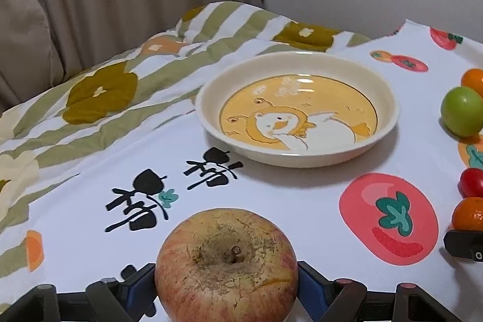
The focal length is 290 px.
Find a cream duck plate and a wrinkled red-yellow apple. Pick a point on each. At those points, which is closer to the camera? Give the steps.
Cream duck plate: at (297, 107), depth ≈ 28.3 cm
Wrinkled red-yellow apple: at (226, 268), depth ≈ 11.8 cm
Depths: 11.8 < 28.3
Closer to the camera: wrinkled red-yellow apple
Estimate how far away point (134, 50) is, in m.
1.062
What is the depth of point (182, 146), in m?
0.285
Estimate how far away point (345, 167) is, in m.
0.227
